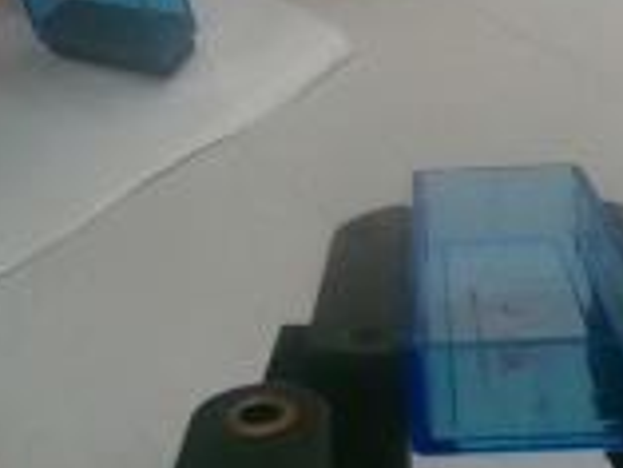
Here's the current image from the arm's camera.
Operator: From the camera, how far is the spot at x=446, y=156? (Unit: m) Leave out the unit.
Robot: 0.248
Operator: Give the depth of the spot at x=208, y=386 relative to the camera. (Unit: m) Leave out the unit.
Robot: 0.218
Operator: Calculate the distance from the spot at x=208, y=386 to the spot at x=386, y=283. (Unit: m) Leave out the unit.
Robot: 0.136
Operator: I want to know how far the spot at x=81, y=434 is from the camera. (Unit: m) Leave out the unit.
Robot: 0.217
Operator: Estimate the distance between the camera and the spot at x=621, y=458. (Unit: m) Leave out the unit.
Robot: 0.089
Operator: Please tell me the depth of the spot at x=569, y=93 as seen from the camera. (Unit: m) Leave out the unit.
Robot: 0.254
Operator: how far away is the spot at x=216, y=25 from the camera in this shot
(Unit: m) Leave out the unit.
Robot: 0.302
